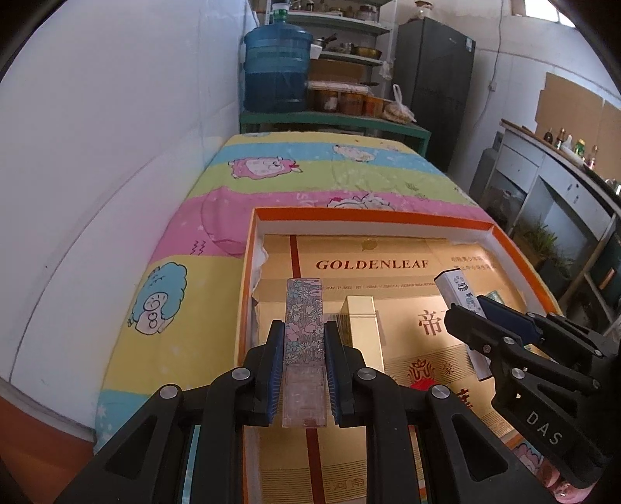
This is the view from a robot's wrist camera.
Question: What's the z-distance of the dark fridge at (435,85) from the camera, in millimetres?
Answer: ~1311 mm

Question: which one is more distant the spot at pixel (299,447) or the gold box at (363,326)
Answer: the gold box at (363,326)

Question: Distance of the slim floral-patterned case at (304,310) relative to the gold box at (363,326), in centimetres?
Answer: ~4.2 cm

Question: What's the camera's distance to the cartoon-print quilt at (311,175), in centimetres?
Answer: ~35.2 cm

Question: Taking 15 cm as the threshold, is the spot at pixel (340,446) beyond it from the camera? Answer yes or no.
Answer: no

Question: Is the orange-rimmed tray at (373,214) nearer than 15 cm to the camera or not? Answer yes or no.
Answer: no

